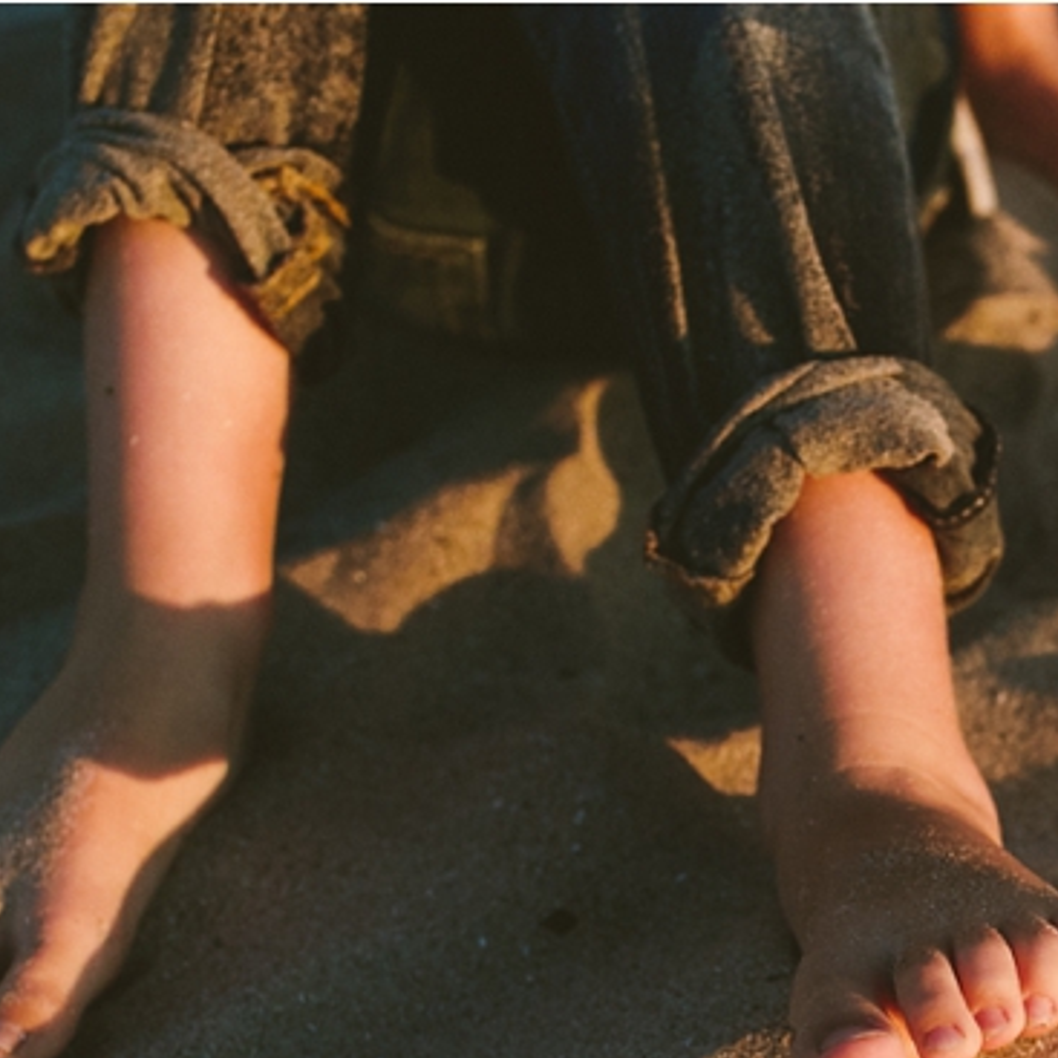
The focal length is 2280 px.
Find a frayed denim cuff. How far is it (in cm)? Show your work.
Position in the image: (828, 445)
Endpoints: (650, 531), (996, 433)
Size in the image = sqrt((996 - 650)**2 + (531 - 433)**2) = 360 px
Physical size ~ 9.5 cm
Depth = focal length * physical size / size in the image = 2280 * 9.5 / 360 = 60.2 cm
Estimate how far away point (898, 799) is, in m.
0.589
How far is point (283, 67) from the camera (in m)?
0.669
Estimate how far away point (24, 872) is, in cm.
63.3
